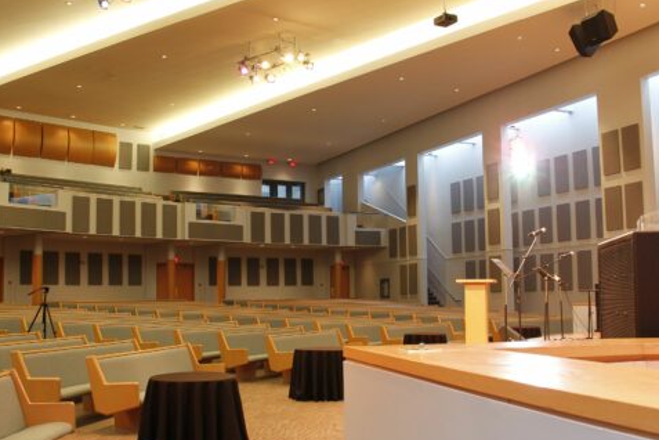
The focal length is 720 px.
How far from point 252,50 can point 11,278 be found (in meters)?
9.81

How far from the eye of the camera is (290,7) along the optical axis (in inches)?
541

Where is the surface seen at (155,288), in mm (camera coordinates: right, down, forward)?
(-5480, 2152, 22368)

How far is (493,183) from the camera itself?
1844 cm

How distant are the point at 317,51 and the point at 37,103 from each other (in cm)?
791

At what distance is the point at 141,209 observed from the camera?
20.3 meters

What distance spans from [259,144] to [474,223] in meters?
7.30

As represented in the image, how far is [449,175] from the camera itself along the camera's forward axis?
2248 centimetres

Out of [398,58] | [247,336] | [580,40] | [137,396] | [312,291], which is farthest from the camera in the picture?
[312,291]

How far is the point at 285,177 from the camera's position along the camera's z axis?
26831mm

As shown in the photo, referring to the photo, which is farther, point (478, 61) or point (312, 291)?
point (312, 291)

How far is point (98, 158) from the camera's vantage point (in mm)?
22007

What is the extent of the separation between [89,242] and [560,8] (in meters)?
14.7

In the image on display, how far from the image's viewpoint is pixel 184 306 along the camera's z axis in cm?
1755

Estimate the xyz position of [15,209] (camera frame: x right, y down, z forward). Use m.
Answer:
(-7.93, -0.26, 17.93)

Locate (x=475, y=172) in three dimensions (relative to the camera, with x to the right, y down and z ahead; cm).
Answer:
(430, -140, 2134)

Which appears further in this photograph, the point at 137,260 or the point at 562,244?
the point at 137,260

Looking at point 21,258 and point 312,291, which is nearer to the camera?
point 21,258

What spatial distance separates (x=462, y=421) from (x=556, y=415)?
283 millimetres

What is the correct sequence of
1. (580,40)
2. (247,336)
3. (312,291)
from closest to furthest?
(247,336)
(580,40)
(312,291)

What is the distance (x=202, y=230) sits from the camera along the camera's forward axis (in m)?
21.4

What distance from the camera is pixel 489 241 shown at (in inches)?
724

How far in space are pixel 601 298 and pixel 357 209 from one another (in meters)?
20.5
